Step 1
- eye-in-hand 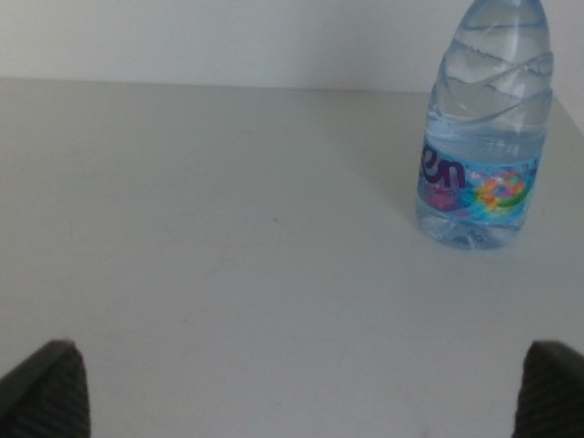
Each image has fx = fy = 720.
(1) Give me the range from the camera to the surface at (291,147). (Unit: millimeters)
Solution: around 548 mm
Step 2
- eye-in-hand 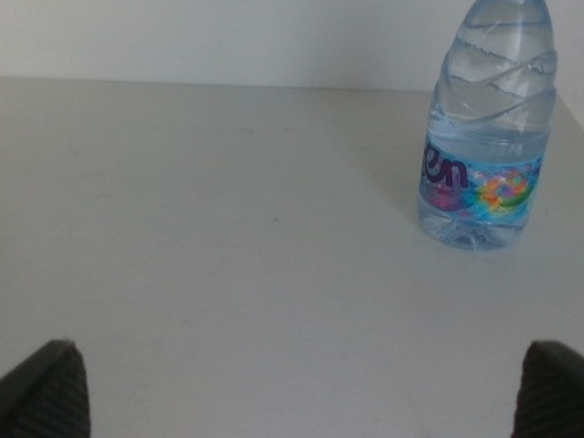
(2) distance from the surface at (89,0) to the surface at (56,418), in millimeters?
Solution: around 552 mm
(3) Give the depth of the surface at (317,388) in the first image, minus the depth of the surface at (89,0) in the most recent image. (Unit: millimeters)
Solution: -251 mm
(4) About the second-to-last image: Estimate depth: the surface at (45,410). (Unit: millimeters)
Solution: around 97 mm
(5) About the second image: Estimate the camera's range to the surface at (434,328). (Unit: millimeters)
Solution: around 378 mm
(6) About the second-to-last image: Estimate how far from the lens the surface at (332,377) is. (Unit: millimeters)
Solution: around 348 mm
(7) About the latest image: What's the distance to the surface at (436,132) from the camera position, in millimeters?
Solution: around 412 mm
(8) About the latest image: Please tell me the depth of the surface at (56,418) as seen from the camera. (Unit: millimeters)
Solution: around 102 mm
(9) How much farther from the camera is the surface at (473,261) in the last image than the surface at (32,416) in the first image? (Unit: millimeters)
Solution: 337 mm
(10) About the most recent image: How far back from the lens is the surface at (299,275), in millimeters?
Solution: around 412 mm
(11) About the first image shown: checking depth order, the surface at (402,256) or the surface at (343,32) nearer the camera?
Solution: the surface at (402,256)
